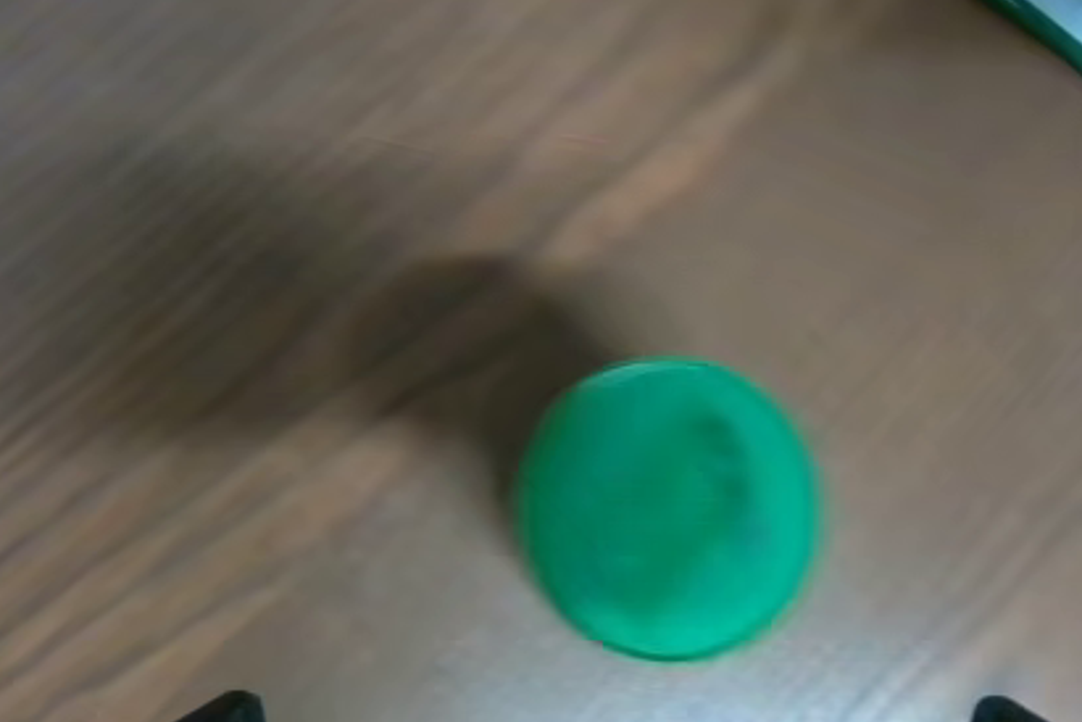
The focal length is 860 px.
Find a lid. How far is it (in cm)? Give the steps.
Position in the image: (667, 504)
Opposite edges: (558, 397), (775, 615)
Size in the image = √((775 - 558)² + (615 - 397)²) = 308 px
Actual size ≈ 6.4 cm
Depth = focal length × actual size / size in the image = 860 × 6.4 / 308 = 17.9 cm
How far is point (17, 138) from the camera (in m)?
0.256
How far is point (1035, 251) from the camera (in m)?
0.292
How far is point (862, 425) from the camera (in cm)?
27.7
